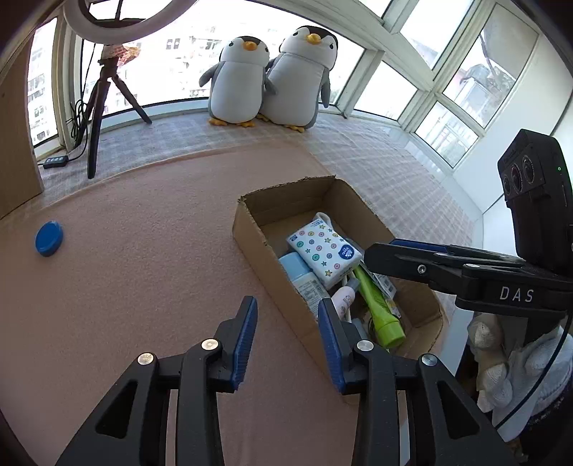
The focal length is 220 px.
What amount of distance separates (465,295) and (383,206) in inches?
16.22

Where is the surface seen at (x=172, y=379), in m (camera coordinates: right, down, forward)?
(-0.042, 0.049, 0.061)

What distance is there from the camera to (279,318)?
233mm

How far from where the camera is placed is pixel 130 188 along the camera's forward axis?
0.25 metres

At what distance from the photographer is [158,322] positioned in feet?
0.60

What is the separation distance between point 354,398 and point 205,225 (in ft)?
0.90

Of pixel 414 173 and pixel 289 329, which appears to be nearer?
pixel 289 329

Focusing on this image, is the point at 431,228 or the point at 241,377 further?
the point at 431,228

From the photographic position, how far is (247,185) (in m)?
0.33

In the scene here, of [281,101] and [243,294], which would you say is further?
[281,101]

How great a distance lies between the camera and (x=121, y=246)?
0.680ft

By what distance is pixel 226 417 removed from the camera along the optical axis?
0.15m

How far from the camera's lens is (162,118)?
1.240 ft

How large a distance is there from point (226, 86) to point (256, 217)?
313mm

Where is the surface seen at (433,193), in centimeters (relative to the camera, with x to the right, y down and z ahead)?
(52.9, -18.4, 66.3)

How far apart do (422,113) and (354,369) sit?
1586 mm

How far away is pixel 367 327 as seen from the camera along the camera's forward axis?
0.23 meters

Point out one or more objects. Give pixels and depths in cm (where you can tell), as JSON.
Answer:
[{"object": "round blue lid", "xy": [49, 233]}, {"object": "packet", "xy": [385, 283], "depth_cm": 27.0}, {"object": "box", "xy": [255, 247], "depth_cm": 22.2}]
